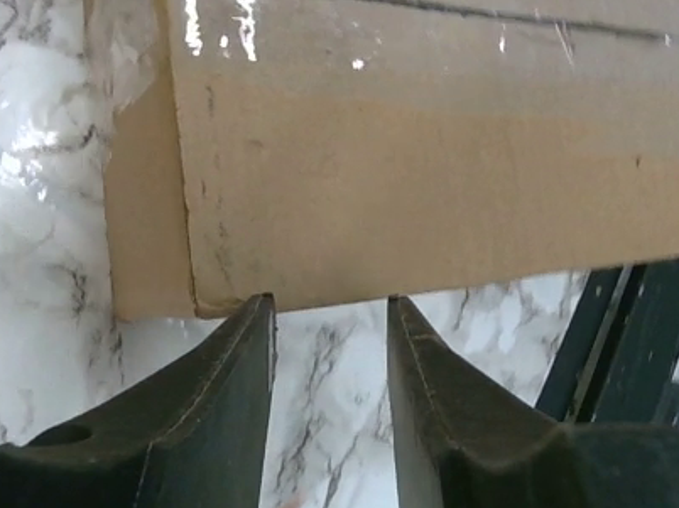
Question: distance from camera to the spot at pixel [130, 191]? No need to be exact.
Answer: 7 inches.

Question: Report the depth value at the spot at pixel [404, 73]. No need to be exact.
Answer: 7 inches.

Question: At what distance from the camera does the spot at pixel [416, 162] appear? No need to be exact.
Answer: 7 inches.

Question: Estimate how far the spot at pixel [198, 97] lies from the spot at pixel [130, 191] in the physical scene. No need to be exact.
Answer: 2 inches.

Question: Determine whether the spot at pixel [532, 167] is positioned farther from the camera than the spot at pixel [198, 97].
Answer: Yep.

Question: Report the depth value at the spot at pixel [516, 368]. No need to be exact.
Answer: 13 inches.

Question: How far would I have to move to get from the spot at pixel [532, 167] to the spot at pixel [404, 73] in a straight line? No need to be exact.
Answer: 2 inches.

